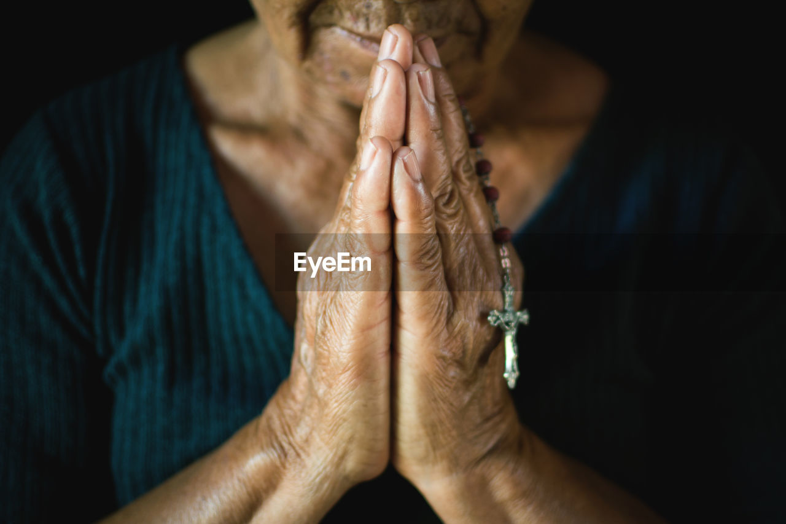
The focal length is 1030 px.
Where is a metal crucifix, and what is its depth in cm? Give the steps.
Pixel: (510, 331)
Opposite edges: (507, 279), (511, 389)
Size in the image = √((511 − 507)² + (389 − 279)²) = 110 px
True size ≈ 4.4 cm
Depth = focal length × true size ÷ size in the image = 1030 × 4.4 ÷ 110 = 41.2 cm
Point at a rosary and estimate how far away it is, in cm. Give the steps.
Pixel: (499, 237)
Opposite edges: (462, 102), (513, 386)
Size in the image = √((513 − 462)² + (386 − 102)²) = 289 px
True size ≈ 11.5 cm
Depth = focal length × true size ÷ size in the image = 1030 × 11.5 ÷ 289 = 41.0 cm
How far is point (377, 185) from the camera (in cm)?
36.4
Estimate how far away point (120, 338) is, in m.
0.48
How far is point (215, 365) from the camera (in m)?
0.48
